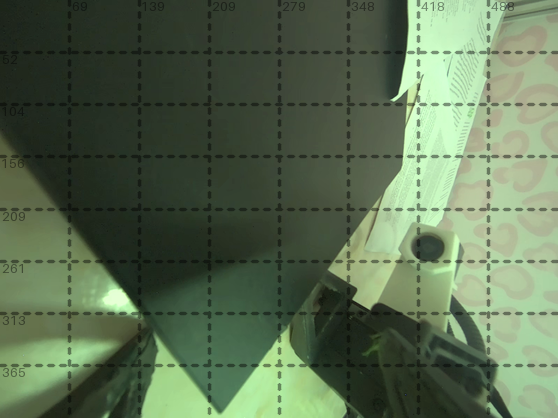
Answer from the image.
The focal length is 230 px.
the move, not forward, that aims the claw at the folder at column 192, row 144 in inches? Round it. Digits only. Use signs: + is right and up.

(-1, 3)

